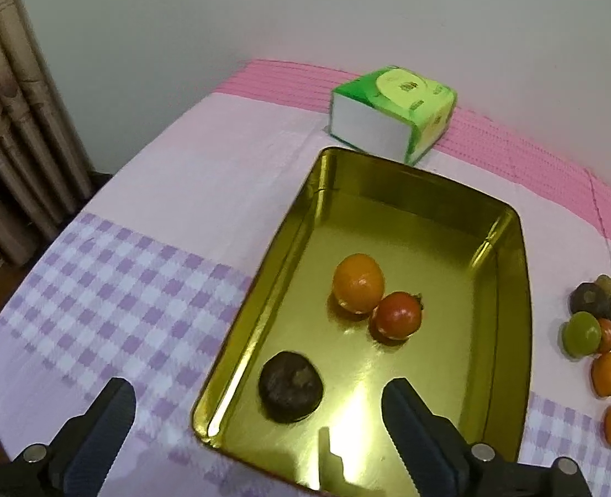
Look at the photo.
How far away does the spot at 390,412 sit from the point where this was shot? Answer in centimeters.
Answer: about 10.0 cm
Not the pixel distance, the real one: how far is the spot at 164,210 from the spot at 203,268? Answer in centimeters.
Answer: about 8.0 cm
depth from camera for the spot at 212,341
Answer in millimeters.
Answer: about 216 mm
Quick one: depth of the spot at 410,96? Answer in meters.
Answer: about 0.318 m
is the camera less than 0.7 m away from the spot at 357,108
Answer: yes
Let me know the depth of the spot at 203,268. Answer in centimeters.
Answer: about 25.2 cm
